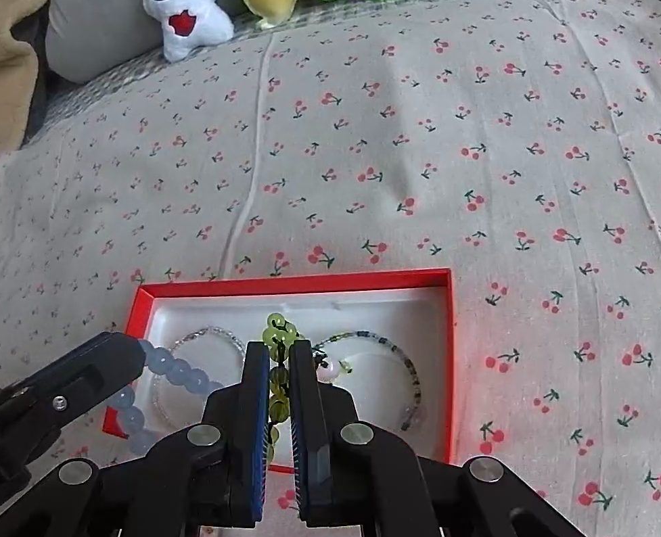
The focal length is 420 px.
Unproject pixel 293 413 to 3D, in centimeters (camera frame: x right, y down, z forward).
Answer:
(-0.8, 3.3, 9.2)

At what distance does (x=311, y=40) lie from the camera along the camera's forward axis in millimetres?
364

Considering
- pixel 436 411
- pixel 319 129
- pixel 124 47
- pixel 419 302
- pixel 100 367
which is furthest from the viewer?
pixel 124 47

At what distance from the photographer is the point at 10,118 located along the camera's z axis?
0.590 meters

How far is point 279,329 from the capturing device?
132 mm

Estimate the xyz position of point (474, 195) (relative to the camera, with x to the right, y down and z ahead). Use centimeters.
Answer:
(9.7, -4.7, 26.4)

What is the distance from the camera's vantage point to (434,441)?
0.163m

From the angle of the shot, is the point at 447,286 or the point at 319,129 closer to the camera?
the point at 447,286

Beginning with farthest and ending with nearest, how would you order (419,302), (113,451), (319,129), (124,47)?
(124,47) → (319,129) → (113,451) → (419,302)

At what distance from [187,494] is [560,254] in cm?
23.0

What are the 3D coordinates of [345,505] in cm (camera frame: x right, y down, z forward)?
(0.4, 4.3, 6.7)

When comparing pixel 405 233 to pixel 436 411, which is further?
pixel 405 233

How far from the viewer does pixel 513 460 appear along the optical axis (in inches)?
6.96

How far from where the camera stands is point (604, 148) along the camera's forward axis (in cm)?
24.8

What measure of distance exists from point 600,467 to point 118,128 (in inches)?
20.45

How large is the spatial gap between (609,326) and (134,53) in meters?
0.765

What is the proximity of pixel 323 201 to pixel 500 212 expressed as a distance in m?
0.124

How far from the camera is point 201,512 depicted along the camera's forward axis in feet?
0.209

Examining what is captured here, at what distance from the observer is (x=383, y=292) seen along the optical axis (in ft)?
0.653

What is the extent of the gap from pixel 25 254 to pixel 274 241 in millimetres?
377

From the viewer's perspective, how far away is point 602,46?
0.884ft

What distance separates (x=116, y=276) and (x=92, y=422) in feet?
0.420

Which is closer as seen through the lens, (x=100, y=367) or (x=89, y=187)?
(x=100, y=367)
